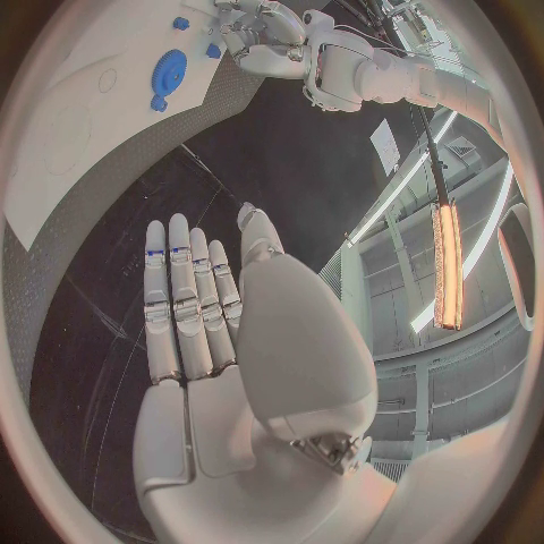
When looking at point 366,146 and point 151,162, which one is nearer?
point 151,162

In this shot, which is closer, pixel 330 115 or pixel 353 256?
pixel 330 115

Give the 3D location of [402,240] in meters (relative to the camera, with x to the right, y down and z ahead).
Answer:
(2.495, -0.452, 2.129)

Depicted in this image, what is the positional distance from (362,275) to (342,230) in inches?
67.49

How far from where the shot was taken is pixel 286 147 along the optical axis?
84.8cm

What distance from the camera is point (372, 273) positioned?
2507 mm

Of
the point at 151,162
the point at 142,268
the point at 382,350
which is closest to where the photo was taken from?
the point at 151,162

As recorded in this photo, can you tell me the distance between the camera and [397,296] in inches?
84.40

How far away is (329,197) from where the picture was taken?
1.021 m

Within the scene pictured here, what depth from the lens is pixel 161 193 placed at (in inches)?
25.42

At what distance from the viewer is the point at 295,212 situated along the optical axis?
106.3 centimetres

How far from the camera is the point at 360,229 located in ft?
7.229

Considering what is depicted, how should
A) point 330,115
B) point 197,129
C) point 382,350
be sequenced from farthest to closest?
point 382,350, point 330,115, point 197,129

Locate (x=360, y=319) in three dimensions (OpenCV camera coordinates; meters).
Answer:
(1.446, 0.589, 2.054)

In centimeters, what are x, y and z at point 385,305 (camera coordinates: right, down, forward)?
(215.5, 49.5, 225.5)

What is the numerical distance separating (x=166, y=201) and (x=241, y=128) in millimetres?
565

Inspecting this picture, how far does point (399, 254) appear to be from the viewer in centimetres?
190.1

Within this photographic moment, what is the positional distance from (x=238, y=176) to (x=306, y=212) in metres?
0.523

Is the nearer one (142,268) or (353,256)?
(142,268)

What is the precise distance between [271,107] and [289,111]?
0.370 ft

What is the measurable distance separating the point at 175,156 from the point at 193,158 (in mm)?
121

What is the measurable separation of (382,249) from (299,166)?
2557 millimetres

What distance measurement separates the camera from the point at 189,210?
0.748 metres
